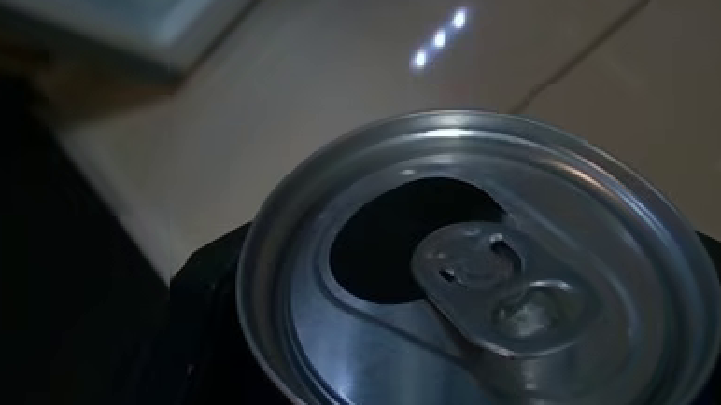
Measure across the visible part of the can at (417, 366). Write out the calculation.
Actual span ~ 4.1 cm
Endpoints: (258, 366), (714, 366)
Span in the image = 714 - 258 = 456 px
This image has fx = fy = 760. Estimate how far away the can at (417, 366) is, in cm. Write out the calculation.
Depth = focal length * actual span / span in the image = 760 * 4.1 / 456 = 6.8 cm
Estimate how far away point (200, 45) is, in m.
0.685
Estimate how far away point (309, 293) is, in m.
0.074
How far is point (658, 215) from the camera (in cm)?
8.1
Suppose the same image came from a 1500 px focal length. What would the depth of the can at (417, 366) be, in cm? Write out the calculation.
Depth = focal length * actual span / span in the image = 1500 * 4.1 / 456 = 13.5 cm
